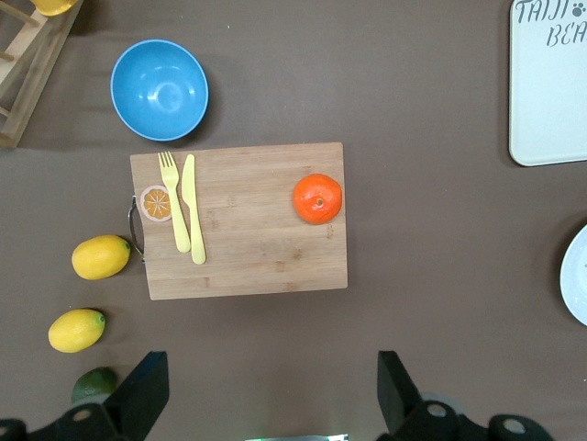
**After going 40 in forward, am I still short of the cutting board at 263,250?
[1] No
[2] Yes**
[1] No

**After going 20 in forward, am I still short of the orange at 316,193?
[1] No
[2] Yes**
[1] No

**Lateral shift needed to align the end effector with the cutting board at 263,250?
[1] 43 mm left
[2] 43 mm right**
[1] 43 mm left

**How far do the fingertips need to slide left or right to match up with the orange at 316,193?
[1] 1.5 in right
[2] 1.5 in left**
[1] 1.5 in right

